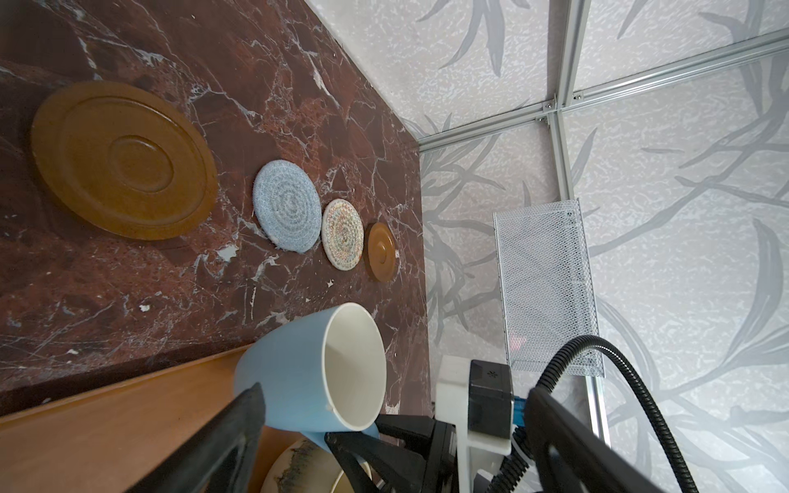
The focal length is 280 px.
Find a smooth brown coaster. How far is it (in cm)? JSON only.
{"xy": [124, 160], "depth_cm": 20.3}
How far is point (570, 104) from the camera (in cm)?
69.6
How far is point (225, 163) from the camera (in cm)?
28.0
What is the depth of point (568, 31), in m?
0.495
